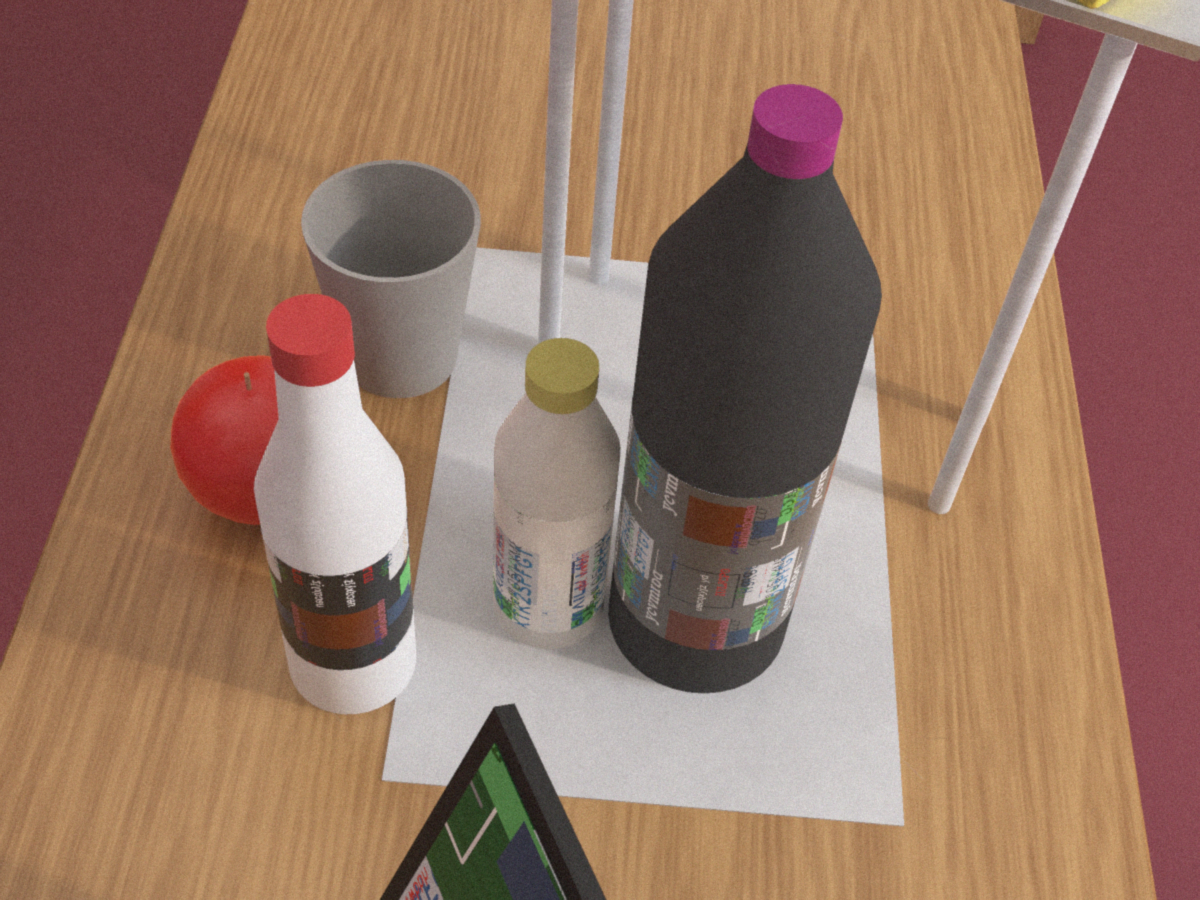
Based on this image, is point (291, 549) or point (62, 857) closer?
point (291, 549)

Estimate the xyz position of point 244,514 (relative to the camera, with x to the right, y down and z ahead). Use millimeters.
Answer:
(-171, 31, 733)

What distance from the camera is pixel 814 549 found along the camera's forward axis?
779mm

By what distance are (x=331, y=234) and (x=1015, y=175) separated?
0.447 m

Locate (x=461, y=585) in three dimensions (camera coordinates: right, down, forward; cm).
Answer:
(-6.8, 6.7, 75.3)

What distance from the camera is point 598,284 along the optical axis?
88.8 cm

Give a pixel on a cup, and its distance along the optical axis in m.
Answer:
(395,242), 0.826 m

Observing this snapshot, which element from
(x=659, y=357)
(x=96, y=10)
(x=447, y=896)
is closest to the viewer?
(x=447, y=896)

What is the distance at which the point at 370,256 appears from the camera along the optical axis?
82.7 cm

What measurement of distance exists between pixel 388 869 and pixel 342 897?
0.023 m

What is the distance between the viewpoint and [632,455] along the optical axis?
0.633 m

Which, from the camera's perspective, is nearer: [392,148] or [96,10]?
[392,148]

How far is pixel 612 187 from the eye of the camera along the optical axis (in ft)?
2.728

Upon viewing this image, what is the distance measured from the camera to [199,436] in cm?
71.8

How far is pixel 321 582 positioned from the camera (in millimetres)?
619

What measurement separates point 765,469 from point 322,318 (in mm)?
177

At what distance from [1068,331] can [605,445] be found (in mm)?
1317

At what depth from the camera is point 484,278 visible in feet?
2.908
